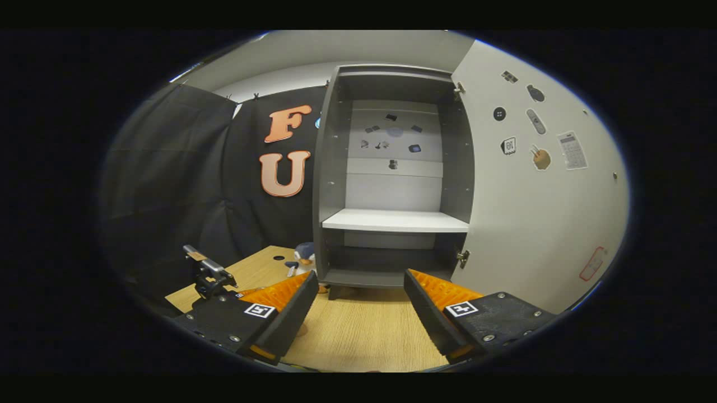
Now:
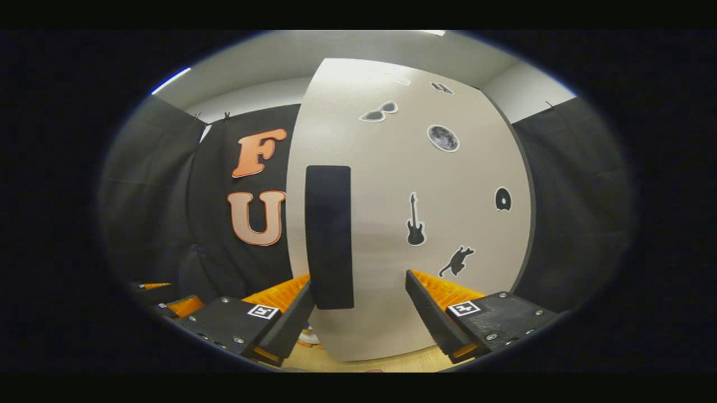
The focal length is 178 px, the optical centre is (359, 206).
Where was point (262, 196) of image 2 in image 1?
[290, 155]
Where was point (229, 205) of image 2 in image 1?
[260, 164]
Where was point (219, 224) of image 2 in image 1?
[248, 182]
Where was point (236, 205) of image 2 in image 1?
[266, 163]
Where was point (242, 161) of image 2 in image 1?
[273, 130]
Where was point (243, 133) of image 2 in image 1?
[273, 109]
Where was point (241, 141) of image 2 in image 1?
[272, 115]
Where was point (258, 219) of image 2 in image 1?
[285, 174]
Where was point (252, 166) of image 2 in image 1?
[282, 133]
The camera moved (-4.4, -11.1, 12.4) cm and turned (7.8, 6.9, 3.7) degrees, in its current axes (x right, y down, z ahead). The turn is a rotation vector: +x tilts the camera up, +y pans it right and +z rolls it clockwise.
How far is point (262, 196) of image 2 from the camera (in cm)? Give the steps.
Match in image 1: (290, 155)
Lens distortion: too large to triangulate
Estimated depth ≈ 80.0 cm
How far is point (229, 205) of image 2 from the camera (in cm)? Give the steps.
Match in image 1: (260, 164)
Lens distortion: too large to triangulate
Estimated depth ≈ 80.1 cm
